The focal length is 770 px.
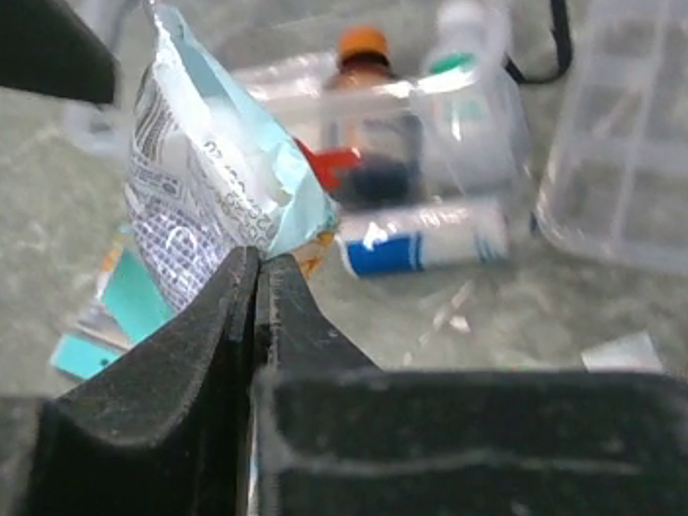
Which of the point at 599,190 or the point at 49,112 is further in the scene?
the point at 49,112

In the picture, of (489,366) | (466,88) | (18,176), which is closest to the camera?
(466,88)

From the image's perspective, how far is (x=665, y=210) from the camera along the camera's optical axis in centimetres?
37.8

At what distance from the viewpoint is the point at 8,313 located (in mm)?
494

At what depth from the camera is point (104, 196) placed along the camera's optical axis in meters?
0.503

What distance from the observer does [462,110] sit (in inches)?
12.73

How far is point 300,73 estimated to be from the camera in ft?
1.570

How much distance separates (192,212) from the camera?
160 mm

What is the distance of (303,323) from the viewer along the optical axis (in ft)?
0.342

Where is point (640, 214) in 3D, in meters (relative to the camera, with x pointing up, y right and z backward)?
(0.022, 0.143, -0.382)

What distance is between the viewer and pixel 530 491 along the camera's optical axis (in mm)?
32

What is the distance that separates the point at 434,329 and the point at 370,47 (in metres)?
0.160

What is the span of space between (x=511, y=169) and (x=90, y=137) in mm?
207

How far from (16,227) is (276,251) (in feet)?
1.421

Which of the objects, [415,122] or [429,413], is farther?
[415,122]

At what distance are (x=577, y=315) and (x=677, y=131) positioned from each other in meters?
0.107

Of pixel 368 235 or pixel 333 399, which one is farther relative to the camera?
pixel 368 235

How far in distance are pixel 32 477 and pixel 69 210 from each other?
1.659 feet

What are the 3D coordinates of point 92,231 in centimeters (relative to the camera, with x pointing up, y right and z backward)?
(1.7, -16.5, -49.5)

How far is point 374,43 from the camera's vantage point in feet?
1.410

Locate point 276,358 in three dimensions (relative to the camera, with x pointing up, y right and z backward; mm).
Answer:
(-12, -8, -92)

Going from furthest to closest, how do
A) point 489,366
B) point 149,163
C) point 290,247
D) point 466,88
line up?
point 489,366, point 466,88, point 149,163, point 290,247

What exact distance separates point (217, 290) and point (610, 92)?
0.343 m
